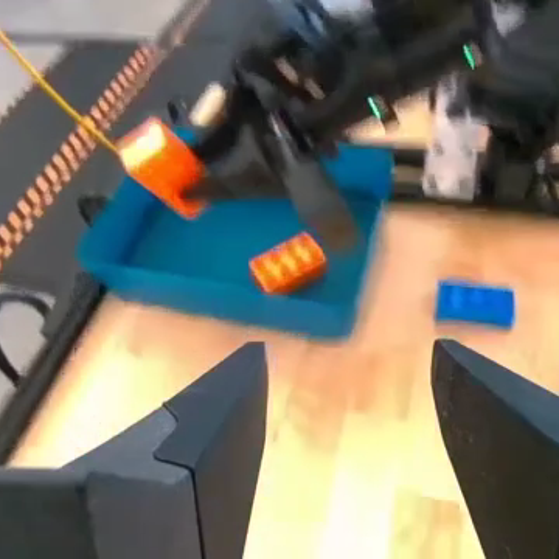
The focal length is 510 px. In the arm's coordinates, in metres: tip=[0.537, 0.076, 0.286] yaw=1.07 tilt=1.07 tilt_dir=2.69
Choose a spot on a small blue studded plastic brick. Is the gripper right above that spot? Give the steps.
Small blue studded plastic brick: pixel (469, 302)
Where the gripper would land: below the image
Error right in the image ≈ 0.107 m
Error up in the image ≈ 0.208 m
Image right, in the arm's axes = (cos(yaw), sin(yaw)) = (cos(1.07), sin(1.07)) = (0.480, 0.877)
Image up, in the arm's axes = (-sin(yaw), cos(yaw)) = (-0.877, 0.480)
Move = error right · image right + error up · image up = 0.107 · (0.480, 0.877) + 0.208 · (-0.877, 0.480) = (-0.131, 0.194) m
Target = tip + move = (0.537, 0.076) + (-0.131, 0.194) = (0.406, 0.270) m
Distance to move = √((-0.131)² + 0.194²) = 0.234 m
Lined up (within 0.02 m)? 0.234 ≥ 0.02, so no
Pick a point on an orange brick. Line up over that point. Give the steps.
Orange brick: pixel (289, 266)
Where the gripper would land: below the image
Error right in the image ≈ -0.044 m
Error up in the image ≈ 0.255 m
Image right, in the arm's axes = (cos(yaw), sin(yaw)) = (cos(1.07), sin(1.07)) = (0.480, 0.877)
Image up, in the arm's axes = (-sin(yaw), cos(yaw)) = (-0.877, 0.480)
Move = error right · image right + error up · image up = -0.044 · (0.480, 0.877) + 0.255 · (-0.877, 0.480) = (-0.245, 0.084) m
Target = tip + move = (0.537, 0.076) + (-0.245, 0.084) = (0.292, 0.160) m
Distance to move = √((-0.245)² + 0.084²) = 0.259 m
Lined up before moving (within 0.02 m)? 0.259 ≥ 0.02, so no
